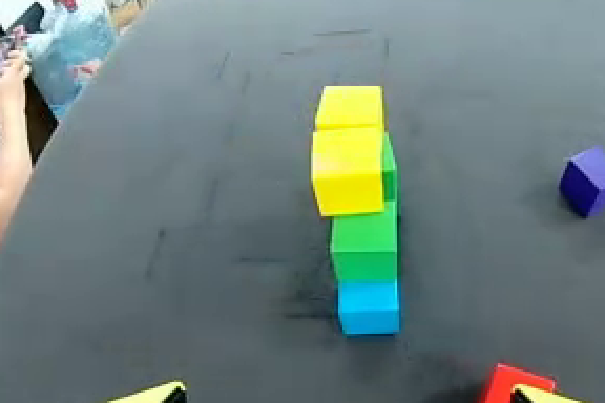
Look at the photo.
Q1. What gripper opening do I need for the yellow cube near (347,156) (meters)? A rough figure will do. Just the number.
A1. 0.03

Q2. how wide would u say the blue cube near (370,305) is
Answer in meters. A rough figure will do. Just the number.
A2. 0.03

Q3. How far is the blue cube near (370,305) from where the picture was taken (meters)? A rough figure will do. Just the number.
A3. 0.22

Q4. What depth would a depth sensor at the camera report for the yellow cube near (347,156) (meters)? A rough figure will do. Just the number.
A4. 0.20

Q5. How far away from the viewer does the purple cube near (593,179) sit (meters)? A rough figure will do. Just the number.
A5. 0.25

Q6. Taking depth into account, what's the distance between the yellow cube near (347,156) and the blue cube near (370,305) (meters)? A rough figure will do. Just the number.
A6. 0.07

